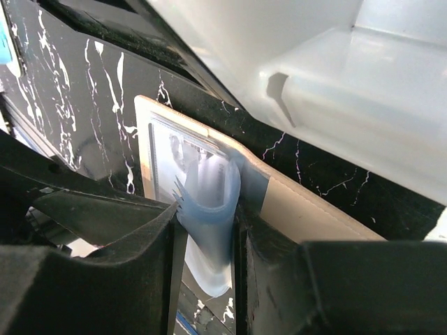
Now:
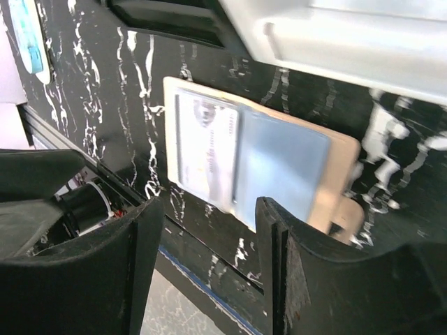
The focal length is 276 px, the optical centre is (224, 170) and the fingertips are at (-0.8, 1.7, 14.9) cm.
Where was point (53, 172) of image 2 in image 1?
out of view
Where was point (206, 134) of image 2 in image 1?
[187, 181]
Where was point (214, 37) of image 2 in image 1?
[190, 76]
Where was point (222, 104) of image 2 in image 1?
[209, 148]
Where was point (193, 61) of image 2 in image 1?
[171, 82]
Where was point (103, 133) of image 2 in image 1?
[79, 143]
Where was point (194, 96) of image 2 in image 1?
[172, 130]
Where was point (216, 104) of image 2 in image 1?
[201, 147]
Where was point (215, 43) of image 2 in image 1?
[194, 81]
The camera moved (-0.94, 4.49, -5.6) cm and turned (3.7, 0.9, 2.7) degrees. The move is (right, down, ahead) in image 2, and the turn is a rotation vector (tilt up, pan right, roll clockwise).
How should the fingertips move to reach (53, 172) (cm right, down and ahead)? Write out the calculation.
Same point in image 1: out of view, so can't triangulate
Depth by eye ≈ 20.9 cm
Right of the camera ≈ -13.1 cm
Down from the camera ≈ 0.2 cm
From the fingertips = (right, down, depth) - fingertips = (-13.1, 0.2, 20.9) - (-0.8, 1.7, 14.9) = (-12.3, -1.5, 6.0) cm
Between the fingers? no
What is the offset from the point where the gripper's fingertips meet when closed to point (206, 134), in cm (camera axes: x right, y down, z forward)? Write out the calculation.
Same point in image 1: (187, 181)
Lens distortion: small
Corrected for the turn = (187, 181) rotated by (-3.7, -0.9, -2.7) degrees = (183, 201)
Shift in y = 201 - 134 = 67 px
Pixels from centre = 201 - 170 = 31 px
Depth = (focal length * move down - pixels from centre * move ahead) / shift = (276 * 4.49 - 31 * (-5.6)) / 67 = (1239.24 - (-173.6)) / 67 = 1412.84 / 67 = 21.1 cm
Right of the camera = (x - centre x) * depth / focal length = (206 - 224) * 21.1 / 276 = -1.4 cm
Down from the camera = (y - centre y) * depth / focal length = (134 - 170) * 21.1 / 276 = -2.8 cm
From the fingertips = (right, down, depth) - fingertips = (-1.4, -2.8, 21.1) - (-0.8, 1.7, 14.9) = (-0.6, -4.5, 6.2) cm
Between the fingers? no
